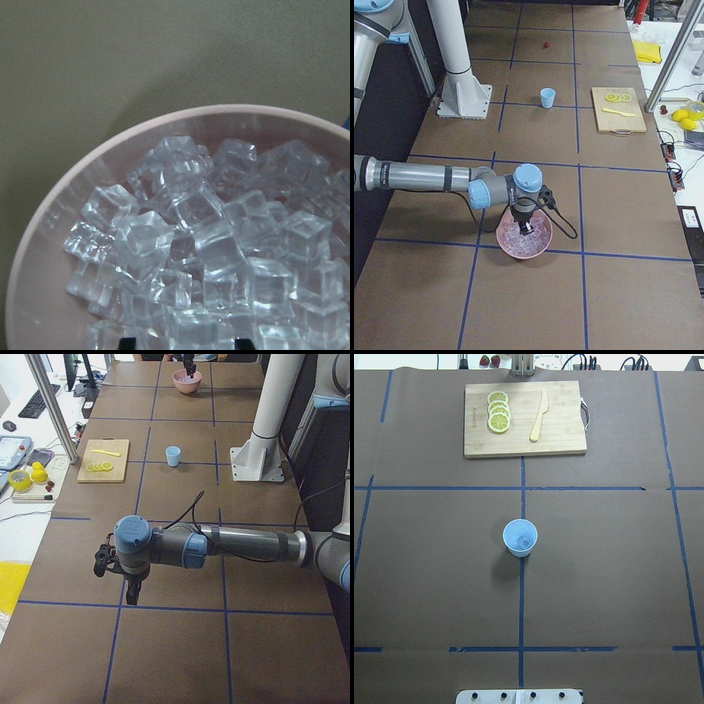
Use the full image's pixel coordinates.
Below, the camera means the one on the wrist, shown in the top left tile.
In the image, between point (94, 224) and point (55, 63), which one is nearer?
point (94, 224)

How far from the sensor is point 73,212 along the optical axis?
177 millimetres

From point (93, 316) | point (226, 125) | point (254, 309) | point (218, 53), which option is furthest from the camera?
point (218, 53)

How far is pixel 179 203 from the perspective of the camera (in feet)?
0.600

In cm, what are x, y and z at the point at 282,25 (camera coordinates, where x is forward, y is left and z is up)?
(22.8, -7.1, 10.0)

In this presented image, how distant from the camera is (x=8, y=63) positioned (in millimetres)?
228

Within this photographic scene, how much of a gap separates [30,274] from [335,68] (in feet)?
0.739

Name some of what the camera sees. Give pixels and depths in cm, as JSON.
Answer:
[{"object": "pink bowl", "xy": [50, 241], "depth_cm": 16.5}]

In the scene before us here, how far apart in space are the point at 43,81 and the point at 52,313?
0.496 feet

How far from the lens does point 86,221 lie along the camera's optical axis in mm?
185

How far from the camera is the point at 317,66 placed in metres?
0.232

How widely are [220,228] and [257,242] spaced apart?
0.021 meters

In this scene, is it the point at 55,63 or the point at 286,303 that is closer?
the point at 286,303

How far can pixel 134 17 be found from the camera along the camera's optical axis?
0.741 ft

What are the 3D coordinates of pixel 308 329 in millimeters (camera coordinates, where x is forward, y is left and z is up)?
(181, -70, -81)

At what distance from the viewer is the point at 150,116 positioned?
0.234 metres

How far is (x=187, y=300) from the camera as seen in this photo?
18.9 centimetres

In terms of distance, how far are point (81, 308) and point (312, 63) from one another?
219 mm
